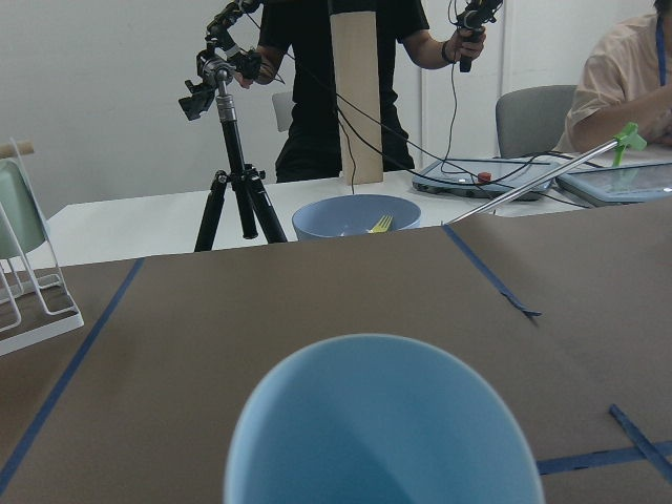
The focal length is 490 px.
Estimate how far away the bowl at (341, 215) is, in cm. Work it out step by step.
Actual size ≈ 19.5 cm
Opposite edges: (292, 221), (419, 208)
Apparent size = √((419 − 292)² + (221 − 208)²) = 128 px
Depth = focal length × actual size ÷ apparent size = 490 × 19.5 ÷ 128 = 74.6 cm
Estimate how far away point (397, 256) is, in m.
0.57
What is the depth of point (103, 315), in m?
0.49
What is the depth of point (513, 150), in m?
1.69
